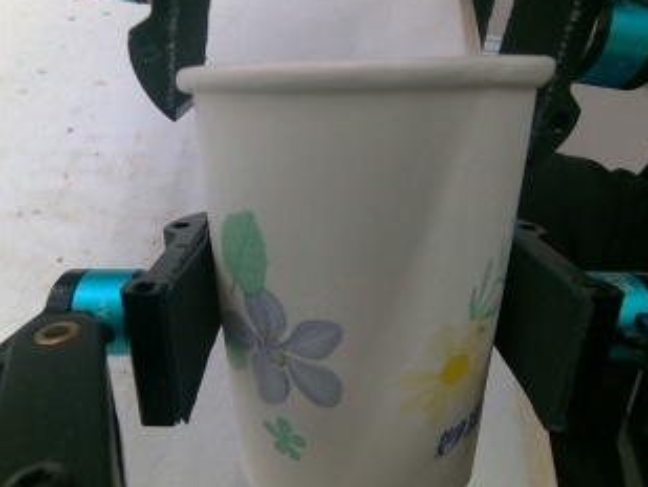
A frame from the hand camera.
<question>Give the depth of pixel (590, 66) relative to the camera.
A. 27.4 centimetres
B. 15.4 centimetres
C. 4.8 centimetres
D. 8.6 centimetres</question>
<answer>D</answer>
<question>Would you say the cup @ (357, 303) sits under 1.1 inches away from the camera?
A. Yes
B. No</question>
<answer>B</answer>
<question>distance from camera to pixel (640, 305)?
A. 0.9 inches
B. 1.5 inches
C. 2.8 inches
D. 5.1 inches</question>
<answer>C</answer>
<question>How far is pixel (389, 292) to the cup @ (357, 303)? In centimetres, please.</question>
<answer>0.5 centimetres</answer>
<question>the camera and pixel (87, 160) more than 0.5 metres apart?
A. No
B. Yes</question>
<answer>A</answer>
